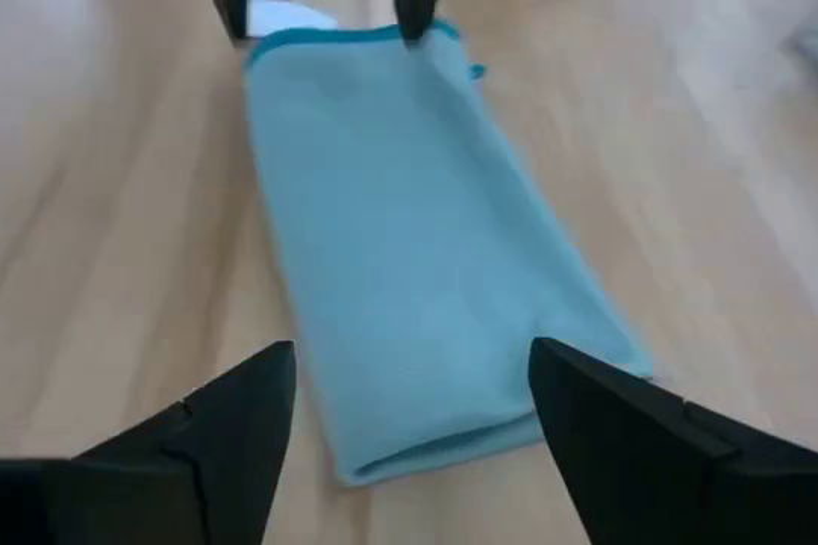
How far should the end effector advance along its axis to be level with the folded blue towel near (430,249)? roughly 3in
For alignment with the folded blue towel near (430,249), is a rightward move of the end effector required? yes
